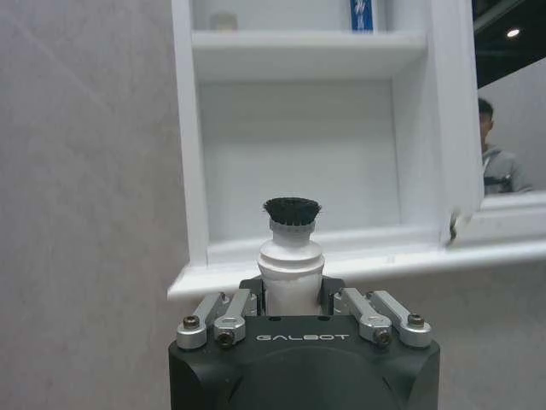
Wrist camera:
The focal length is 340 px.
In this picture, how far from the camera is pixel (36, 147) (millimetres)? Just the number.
461
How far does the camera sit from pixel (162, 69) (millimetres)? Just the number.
482
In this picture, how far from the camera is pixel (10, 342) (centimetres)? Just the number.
45.3
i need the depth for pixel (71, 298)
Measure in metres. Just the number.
0.463
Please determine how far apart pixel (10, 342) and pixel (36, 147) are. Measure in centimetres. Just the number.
26.8
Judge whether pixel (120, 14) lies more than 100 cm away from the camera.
no
